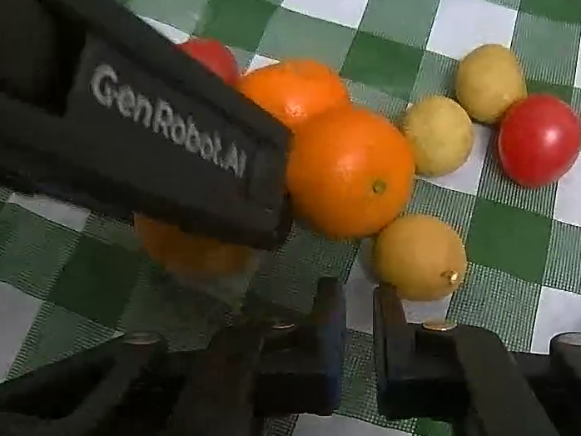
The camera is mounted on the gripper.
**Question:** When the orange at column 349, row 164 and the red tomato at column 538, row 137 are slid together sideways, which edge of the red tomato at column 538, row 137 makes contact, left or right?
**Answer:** Left

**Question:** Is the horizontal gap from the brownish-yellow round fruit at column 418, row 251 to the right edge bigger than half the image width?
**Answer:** No

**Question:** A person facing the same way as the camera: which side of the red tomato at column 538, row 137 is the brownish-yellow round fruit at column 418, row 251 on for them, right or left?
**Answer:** Left

